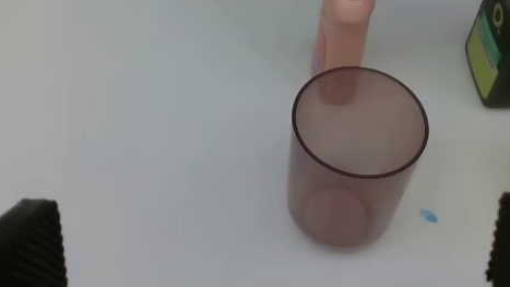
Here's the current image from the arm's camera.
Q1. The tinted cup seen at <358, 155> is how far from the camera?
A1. roughly 37.3 centimetres

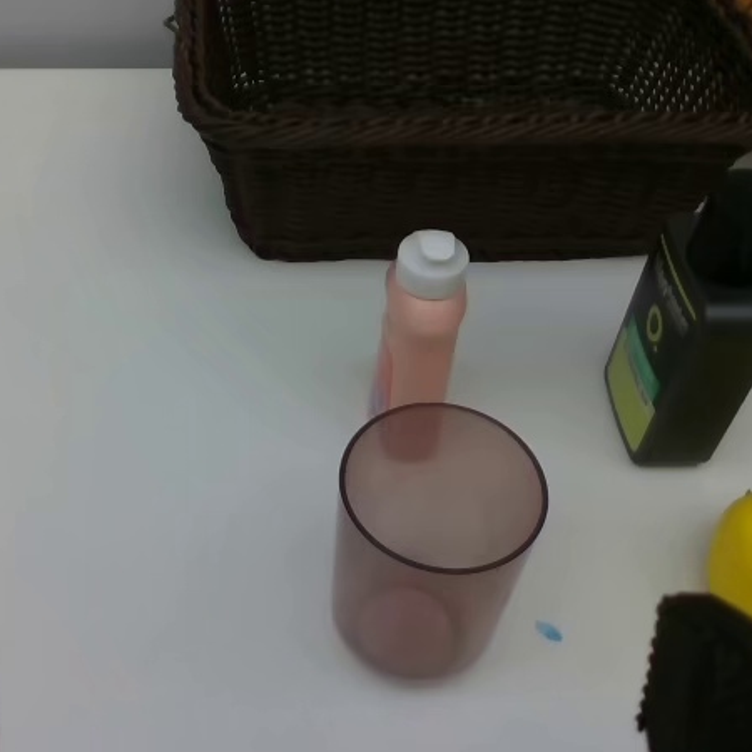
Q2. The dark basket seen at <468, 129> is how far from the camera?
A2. roughly 47.5 centimetres

